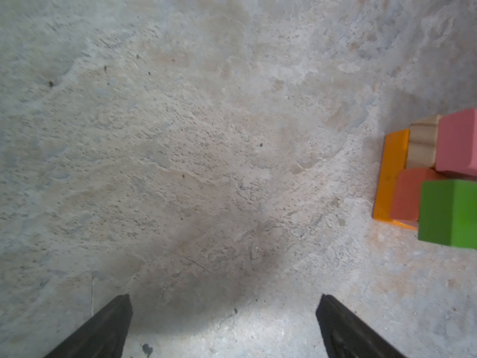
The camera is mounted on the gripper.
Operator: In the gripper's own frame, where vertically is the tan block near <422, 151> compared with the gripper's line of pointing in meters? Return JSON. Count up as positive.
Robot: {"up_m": 0.054}
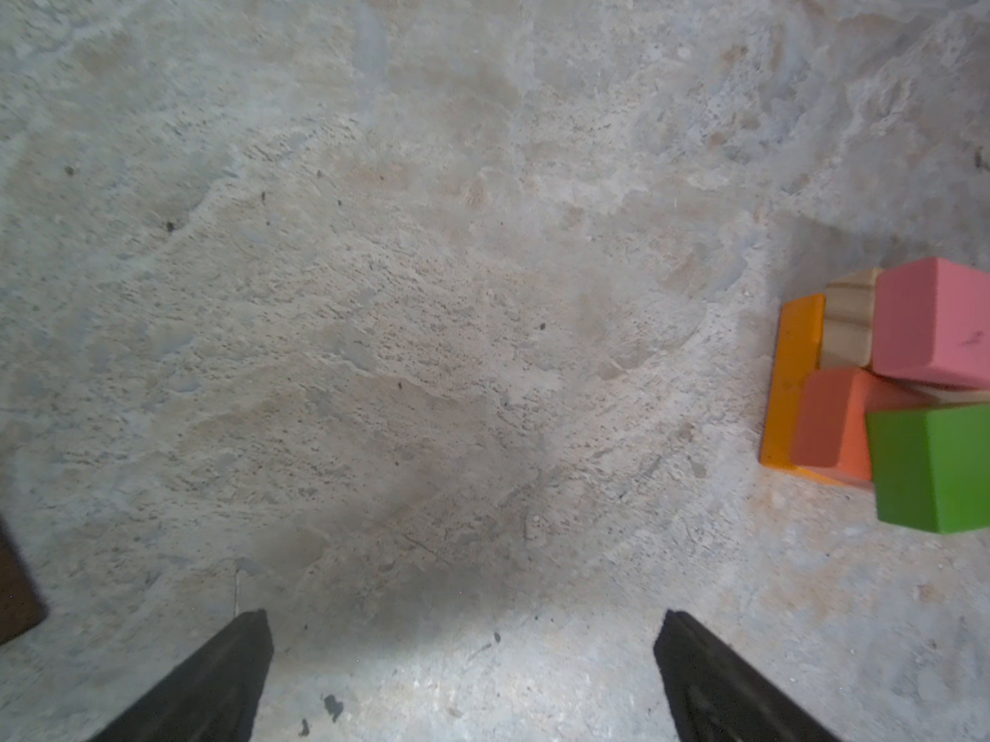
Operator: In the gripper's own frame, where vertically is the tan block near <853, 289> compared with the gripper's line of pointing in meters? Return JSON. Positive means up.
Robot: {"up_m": 0.056}
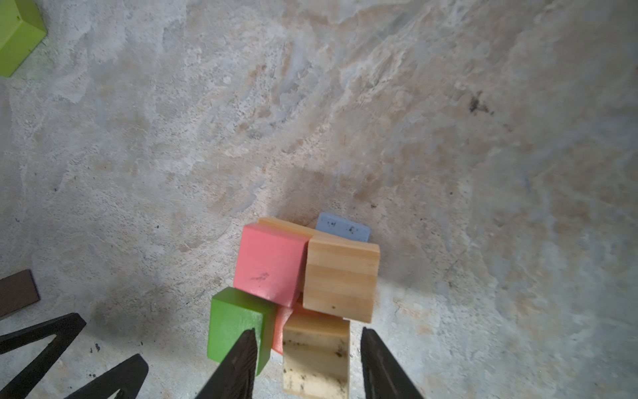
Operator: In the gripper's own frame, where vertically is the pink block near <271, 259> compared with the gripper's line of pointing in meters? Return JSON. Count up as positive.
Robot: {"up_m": 0.025}
